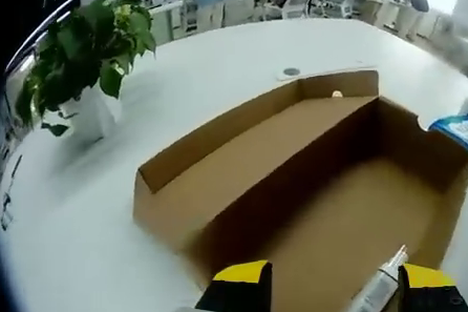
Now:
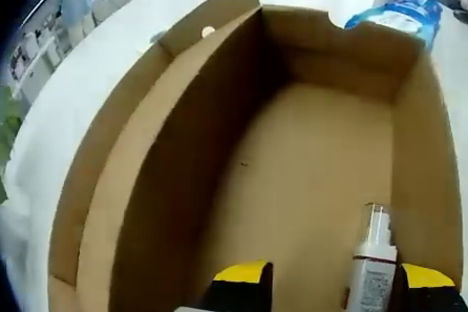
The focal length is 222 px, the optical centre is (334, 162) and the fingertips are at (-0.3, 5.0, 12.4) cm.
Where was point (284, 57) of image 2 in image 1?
[382, 135]
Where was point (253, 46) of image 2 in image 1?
[364, 121]
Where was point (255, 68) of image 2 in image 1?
[360, 136]
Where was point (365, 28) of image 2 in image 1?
[439, 135]
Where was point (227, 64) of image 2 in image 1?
[343, 129]
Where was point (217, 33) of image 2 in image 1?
[344, 100]
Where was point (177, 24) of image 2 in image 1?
[316, 78]
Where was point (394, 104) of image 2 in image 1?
[443, 193]
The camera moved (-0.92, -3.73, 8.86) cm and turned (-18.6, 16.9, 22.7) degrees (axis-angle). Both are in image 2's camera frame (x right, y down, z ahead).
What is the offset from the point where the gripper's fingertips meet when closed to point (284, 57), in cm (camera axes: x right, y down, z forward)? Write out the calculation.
Same point in image 1: (382, 135)
Lens distortion: too large to triangulate
Depth by eye ~ 19.5 cm
Right of the camera ~ -4.8 cm
Down from the camera ~ -10.3 cm
Offset = (right, down, depth) - fingertips = (-4.8, -10.3, 19.5) - (-0.3, 5.0, 12.4) = (-4.5, -15.3, 7.1) cm
Would closing now pinch that exact spot? no
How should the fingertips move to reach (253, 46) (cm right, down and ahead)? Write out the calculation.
Same point in image 1: (364, 121)
Lens distortion: too large to triangulate
Depth by eye ~ 16.8 cm
Right of the camera ~ -7.2 cm
Down from the camera ~ -10.3 cm
Offset = (right, down, depth) - fingertips = (-7.2, -10.3, 16.8) - (-0.3, 5.0, 12.4) = (-6.9, -15.3, 4.4) cm
Would closing now pinch that exact spot? no
